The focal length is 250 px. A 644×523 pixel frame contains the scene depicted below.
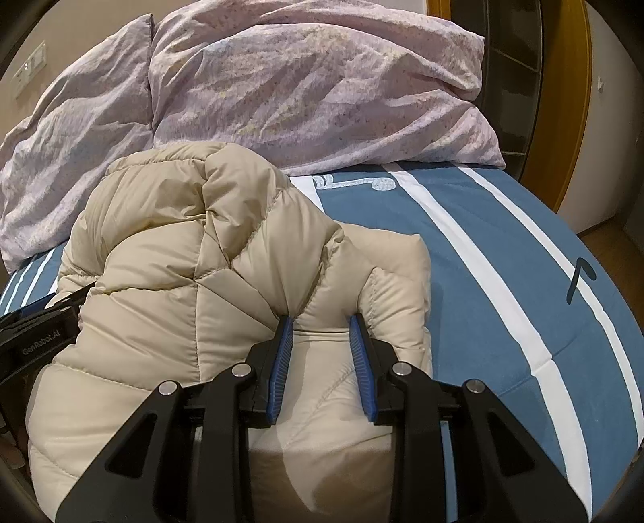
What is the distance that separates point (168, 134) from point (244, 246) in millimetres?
320

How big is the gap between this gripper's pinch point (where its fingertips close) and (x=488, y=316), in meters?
0.12

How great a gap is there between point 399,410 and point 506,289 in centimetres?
16.8

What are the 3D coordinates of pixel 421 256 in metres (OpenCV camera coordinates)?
(0.052, -0.003, 0.122)

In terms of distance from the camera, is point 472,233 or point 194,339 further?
point 472,233

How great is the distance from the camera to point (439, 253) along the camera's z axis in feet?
0.64

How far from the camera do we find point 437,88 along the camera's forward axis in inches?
10.76

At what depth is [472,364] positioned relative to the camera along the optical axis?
125 mm

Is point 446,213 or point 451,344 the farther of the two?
point 446,213

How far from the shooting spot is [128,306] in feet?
0.27

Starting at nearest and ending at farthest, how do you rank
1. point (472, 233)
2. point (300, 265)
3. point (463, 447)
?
point (463, 447), point (300, 265), point (472, 233)

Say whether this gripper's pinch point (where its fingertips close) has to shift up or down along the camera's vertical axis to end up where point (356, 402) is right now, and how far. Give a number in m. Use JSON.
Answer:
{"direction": "down", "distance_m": 0.020}

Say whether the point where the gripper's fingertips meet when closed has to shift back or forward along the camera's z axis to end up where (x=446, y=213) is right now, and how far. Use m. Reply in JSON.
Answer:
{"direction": "forward", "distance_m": 0.108}

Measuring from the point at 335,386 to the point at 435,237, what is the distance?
0.17m

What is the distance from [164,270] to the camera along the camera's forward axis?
0.294ft

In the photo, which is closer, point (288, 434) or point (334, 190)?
point (288, 434)

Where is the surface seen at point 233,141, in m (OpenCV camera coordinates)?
(-0.114, -0.158, 0.282)

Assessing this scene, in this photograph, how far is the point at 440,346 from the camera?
0.450 feet

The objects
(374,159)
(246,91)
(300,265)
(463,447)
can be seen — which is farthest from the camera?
(374,159)

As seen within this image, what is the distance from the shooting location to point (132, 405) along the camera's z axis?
65mm

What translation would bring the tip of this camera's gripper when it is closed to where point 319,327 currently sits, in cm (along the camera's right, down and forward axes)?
(-0.2, -0.6, -1.6)

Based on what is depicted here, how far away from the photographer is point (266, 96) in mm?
253

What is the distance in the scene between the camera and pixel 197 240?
10.0 cm

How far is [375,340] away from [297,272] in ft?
0.14

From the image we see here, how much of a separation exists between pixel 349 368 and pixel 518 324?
141mm

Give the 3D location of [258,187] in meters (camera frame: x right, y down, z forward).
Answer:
(-0.028, -0.033, 0.104)

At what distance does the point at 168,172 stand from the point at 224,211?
0.04 meters
